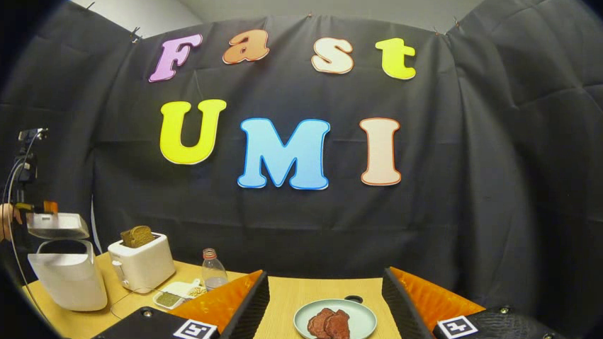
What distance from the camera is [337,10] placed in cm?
96.4

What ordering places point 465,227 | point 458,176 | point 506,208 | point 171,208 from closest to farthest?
point 506,208
point 465,227
point 458,176
point 171,208

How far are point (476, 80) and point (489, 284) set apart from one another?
3.139 feet

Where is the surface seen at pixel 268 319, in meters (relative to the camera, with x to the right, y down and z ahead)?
(-0.091, 0.408, 0.433)

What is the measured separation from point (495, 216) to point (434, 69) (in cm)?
81.5

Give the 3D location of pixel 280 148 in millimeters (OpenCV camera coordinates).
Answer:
(-80, -88, 853)

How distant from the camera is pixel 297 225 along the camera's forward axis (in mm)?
818

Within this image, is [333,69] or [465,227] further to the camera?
[333,69]

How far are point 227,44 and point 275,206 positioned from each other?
2.955ft

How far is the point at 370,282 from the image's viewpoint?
59.6cm

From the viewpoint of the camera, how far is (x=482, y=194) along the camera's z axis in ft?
2.016

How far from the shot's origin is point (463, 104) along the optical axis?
2.575 ft

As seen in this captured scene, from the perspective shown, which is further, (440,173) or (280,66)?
(280,66)

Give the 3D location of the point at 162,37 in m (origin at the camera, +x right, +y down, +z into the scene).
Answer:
(-0.861, -0.899, 0.942)

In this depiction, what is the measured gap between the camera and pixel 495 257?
0.496 m

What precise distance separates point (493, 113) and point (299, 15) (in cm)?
107.3

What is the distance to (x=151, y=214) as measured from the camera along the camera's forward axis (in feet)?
2.851

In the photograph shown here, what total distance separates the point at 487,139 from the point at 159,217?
1416 mm

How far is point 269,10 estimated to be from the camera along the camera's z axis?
946mm

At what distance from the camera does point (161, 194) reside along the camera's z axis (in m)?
0.871

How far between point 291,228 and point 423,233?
0.518 metres

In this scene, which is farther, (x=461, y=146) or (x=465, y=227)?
(x=461, y=146)

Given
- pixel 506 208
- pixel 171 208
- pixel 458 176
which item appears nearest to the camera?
pixel 506 208
